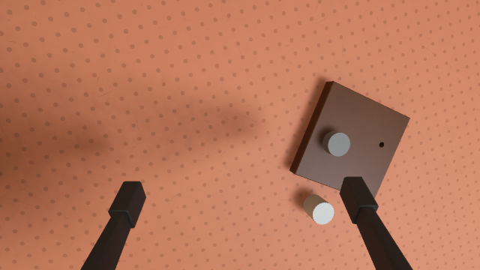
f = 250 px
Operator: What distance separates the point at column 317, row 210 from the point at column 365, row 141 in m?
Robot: 0.063
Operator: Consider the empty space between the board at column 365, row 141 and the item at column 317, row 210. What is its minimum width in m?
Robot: 0.011
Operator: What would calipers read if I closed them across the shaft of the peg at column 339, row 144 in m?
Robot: 0.017
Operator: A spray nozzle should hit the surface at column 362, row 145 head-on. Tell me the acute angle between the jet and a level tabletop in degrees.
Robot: 90
